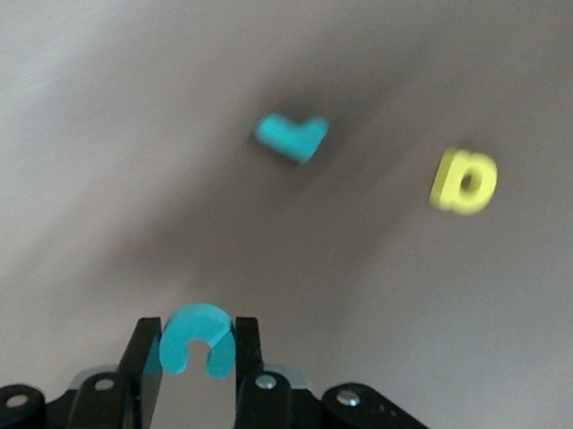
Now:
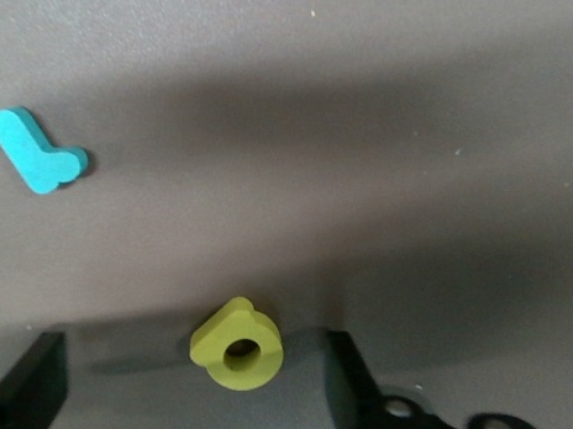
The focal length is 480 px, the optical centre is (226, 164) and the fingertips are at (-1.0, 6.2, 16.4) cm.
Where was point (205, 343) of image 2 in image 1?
[446, 190]
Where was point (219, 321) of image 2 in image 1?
[446, 172]
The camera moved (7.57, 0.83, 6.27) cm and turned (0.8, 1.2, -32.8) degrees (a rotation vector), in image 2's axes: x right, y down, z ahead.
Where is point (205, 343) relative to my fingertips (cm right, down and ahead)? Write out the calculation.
Same point in image 1: (446, 190)
Lens distortion: small
Corrected for the turn = (446, 190) rotated by (-0.8, -1.2, 32.8) degrees = (384, 308)
Parallax in x = 384 − 205 = 179 px
Pixels from centre = 384 − 226 = 158 px
Depth = (focal length × move right − pixels from centre × move ahead) ÷ parallax = (480 × 7.57 − 158 × 6.27) ÷ 179 = (3633.6 − 990.66) ÷ 179 = 2642.94 ÷ 179 = 14.8 cm
Right of the camera = (x − centre x) × depth ÷ focal length = (205 − 226) × 14.8 ÷ 480 = -0.6 cm
Down from the camera = (y − centre y) × depth ÷ focal length = (343 − 164) × 14.8 ÷ 480 = 5.5 cm
From the fingertips = (right, down, depth) − fingertips = (-0.6, 5.5, 14.8) − (-1.0, 6.2, 16.4) = (0.4, -0.7, -1.6) cm
Would the fingertips close on that exact spot? yes
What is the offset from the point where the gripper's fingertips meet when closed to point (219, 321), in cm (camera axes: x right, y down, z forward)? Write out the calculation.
Same point in image 1: (446, 172)
Lens distortion: small
Corrected for the turn = (446, 172) rotated by (-0.8, -1.2, 32.8) degrees = (394, 293)
Parallax in x = 394 − 219 = 175 px
Pixels from centre = 394 − 226 = 168 px
Depth = (focal length × move right − pixels from centre × move ahead) ÷ parallax = (480 × 7.57 − 168 × 6.27) ÷ 175 = (3633.6 − 1053.36) ÷ 175 = 2580.24 ÷ 175 = 14.7 cm
Right of the camera = (x − centre x) × depth ÷ focal length = (219 − 226) × 14.7 ÷ 480 = -0.2 cm
Down from the camera = (y − centre y) × depth ÷ focal length = (321 − 164) × 14.7 ÷ 480 = 4.8 cm
From the fingertips = (right, down, depth) − fingertips = (-0.2, 4.8, 14.7) − (-1.0, 6.2, 16.4) = (0.8, -1.4, -1.7) cm
Would the fingertips close on that exact spot? maybe
